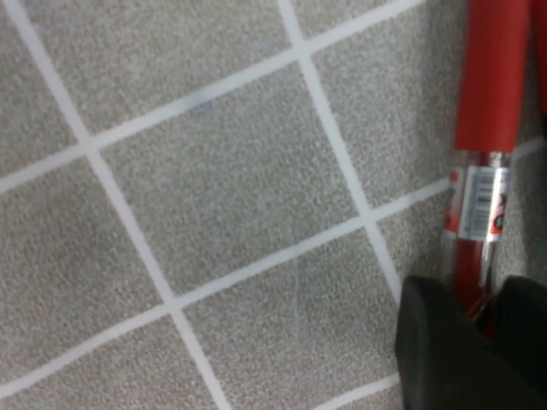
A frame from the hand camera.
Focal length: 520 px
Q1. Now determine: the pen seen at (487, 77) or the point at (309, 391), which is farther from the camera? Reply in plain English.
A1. Seen from the camera, of the pen seen at (487, 77) and the point at (309, 391) the further one is the point at (309, 391).

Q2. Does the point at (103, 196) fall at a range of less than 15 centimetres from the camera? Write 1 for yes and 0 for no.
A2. 1

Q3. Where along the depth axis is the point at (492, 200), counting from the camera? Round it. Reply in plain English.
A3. The z-distance from the camera to the point at (492, 200) is 11 centimetres.

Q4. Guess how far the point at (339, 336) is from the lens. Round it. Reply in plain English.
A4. Measured from the camera, the point at (339, 336) is 12 centimetres away.

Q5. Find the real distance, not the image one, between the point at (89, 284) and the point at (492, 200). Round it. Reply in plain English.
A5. Measured in 3D, the distance from the point at (89, 284) to the point at (492, 200) is 9 centimetres.

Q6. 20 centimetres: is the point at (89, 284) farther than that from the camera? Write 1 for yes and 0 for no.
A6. 0

